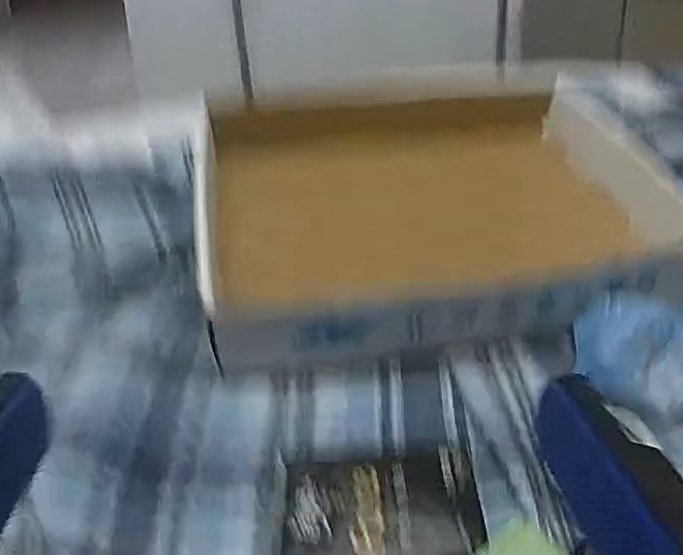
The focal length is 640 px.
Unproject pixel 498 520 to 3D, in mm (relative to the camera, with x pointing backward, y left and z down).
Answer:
(-208, -56, 86)

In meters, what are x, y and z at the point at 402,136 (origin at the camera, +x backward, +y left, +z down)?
(-0.405, -0.040, -0.091)

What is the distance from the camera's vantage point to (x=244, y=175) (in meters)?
0.379

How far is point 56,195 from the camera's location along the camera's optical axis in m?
0.309

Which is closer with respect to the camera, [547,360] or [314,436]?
[314,436]

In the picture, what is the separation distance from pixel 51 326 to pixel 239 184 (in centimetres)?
14.8

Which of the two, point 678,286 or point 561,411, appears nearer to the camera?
point 561,411

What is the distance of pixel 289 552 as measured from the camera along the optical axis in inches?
7.09

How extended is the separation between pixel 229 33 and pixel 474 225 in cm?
119.2

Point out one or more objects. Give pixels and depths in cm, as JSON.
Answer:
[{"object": "blue plastic wrapper", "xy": [665, 357], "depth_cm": 23.8}, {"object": "black tissue pack", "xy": [376, 512], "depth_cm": 19.0}]

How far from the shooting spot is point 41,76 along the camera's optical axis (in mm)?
2604

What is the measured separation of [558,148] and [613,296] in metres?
0.170

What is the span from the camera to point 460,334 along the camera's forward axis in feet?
0.865

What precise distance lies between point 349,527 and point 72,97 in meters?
2.609

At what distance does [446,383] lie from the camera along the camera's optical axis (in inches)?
10.21

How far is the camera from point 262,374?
259 millimetres

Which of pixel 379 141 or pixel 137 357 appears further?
pixel 379 141

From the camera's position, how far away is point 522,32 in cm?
146.9
